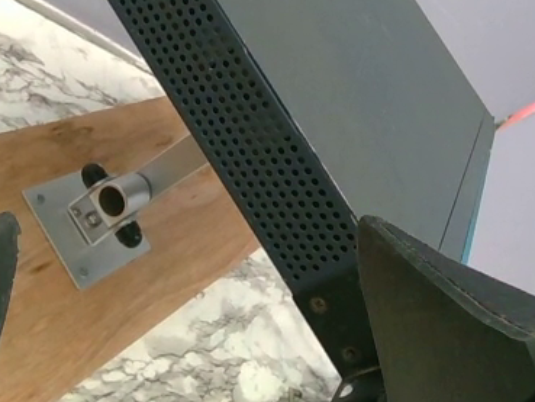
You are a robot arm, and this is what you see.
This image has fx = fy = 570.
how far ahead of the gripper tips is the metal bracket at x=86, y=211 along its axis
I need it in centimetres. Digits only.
20.6
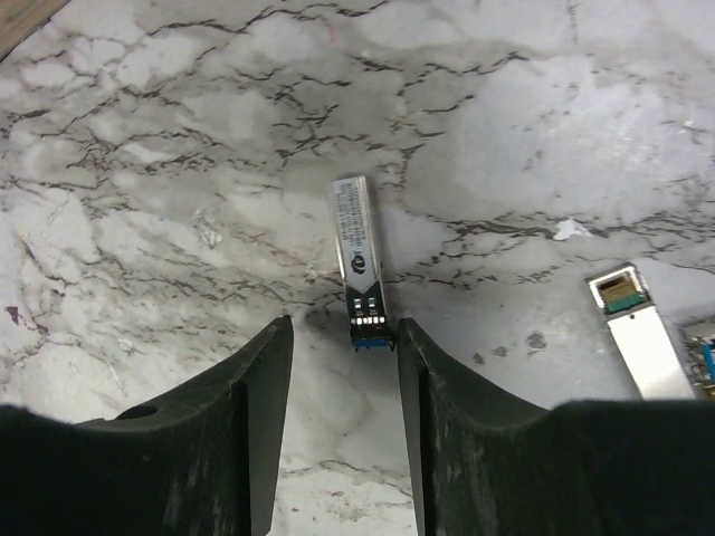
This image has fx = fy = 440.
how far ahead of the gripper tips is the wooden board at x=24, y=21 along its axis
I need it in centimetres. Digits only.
8.6
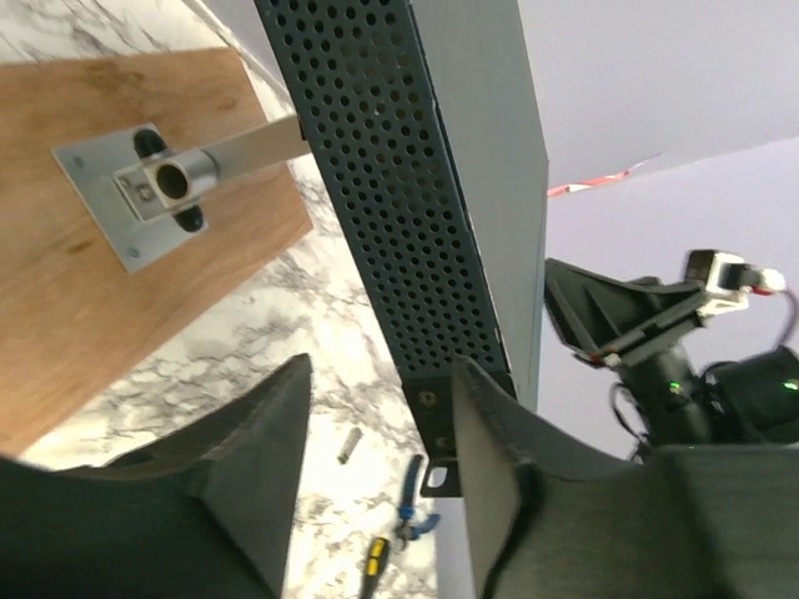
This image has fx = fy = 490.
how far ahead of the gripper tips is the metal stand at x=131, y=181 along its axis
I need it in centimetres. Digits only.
23.4
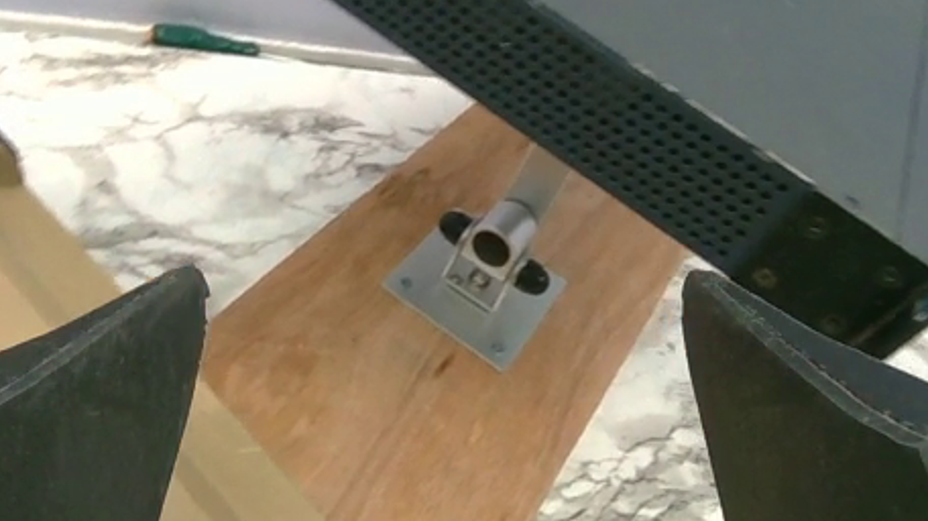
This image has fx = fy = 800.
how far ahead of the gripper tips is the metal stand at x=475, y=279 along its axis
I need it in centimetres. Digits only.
21.4
